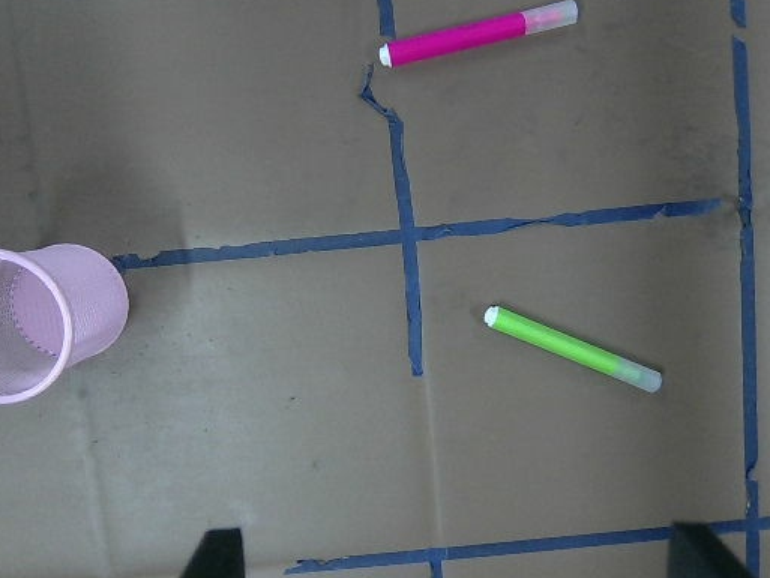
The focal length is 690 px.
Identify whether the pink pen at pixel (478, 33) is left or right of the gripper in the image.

right

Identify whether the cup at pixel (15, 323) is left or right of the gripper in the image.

left

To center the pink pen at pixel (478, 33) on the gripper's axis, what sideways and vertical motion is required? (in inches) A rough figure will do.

2 in right, 8 in up

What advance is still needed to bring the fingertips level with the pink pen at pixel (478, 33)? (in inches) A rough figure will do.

13 in

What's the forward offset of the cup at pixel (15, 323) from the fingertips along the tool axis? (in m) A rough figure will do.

0.32 m

